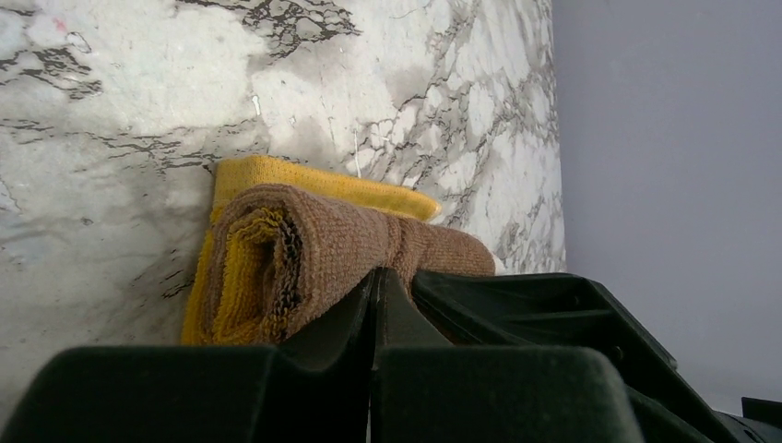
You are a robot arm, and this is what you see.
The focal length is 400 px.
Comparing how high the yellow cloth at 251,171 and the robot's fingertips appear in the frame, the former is higher.
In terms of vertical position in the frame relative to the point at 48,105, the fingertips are further down.
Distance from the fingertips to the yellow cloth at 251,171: 6 cm.
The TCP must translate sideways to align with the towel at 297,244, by 2 cm left.
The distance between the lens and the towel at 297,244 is 10 cm.
